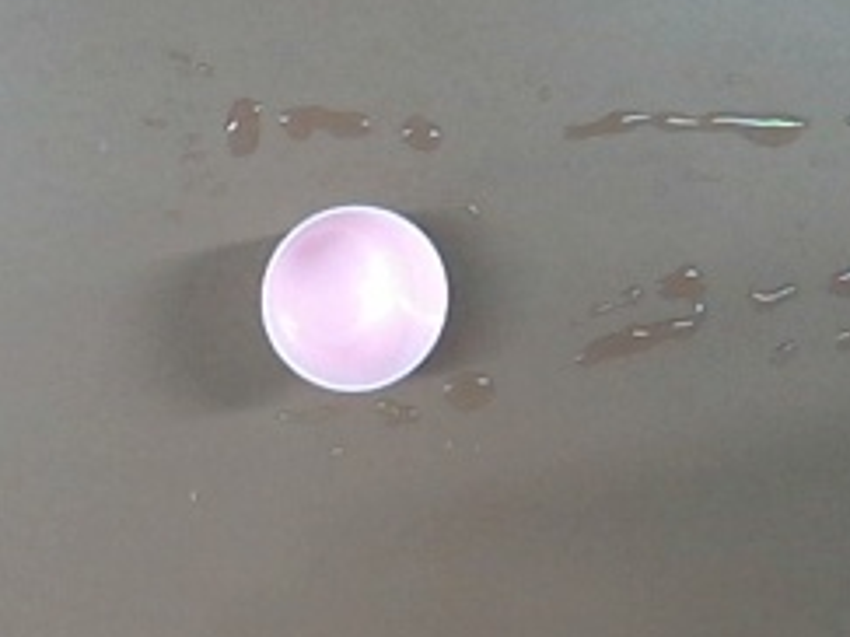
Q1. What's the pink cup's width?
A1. 81 millimetres

